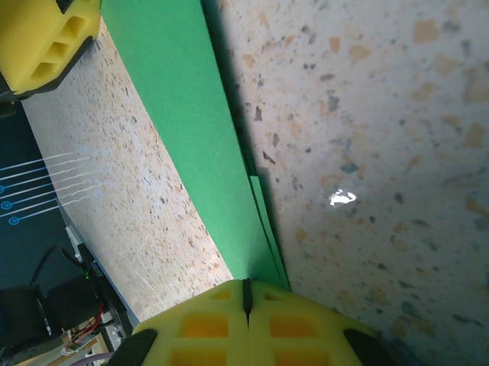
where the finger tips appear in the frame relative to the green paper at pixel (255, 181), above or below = below
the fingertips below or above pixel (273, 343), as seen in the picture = above
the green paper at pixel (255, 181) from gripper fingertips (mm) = 40
